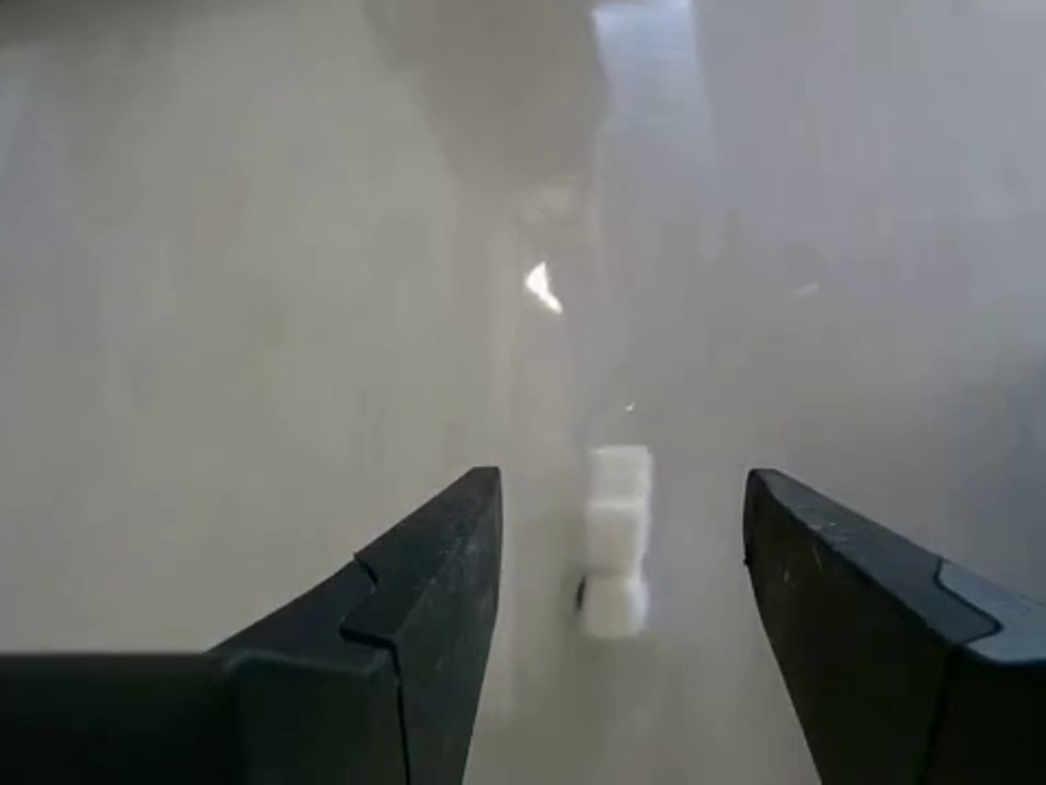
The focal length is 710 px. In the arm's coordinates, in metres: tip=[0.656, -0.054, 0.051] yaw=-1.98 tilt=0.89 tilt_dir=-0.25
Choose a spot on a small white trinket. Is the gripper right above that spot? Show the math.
Small white trinket: pixel (617, 537)
Going straight down, the gripper lands at: (661, 571)
Gap right in the picture ≈ -0.009 m
Gap up in the picture ≈ 0.007 m
Picture right, in the arm's axes = (cos(yaw), sin(yaw)) = (cos(-1.98), sin(-1.98)) = (-0.398, -0.917)
Picture up, in the arm's axes = (-sin(yaw), cos(yaw)) = (0.917, -0.398)
Move = gap right · picture right + gap up · picture up = -0.009 · (-0.398, -0.917) + 0.007 · (0.917, -0.398) = (0.010, 0.005) m
New position = tip + move = (0.656, -0.054) + (0.010, 0.005) = (0.666, -0.049) m
Length of the move = √(0.010² + 0.005²) = 0.011 m
Lined up (within 0.02 m)? 0.011 < 0.02, so yes
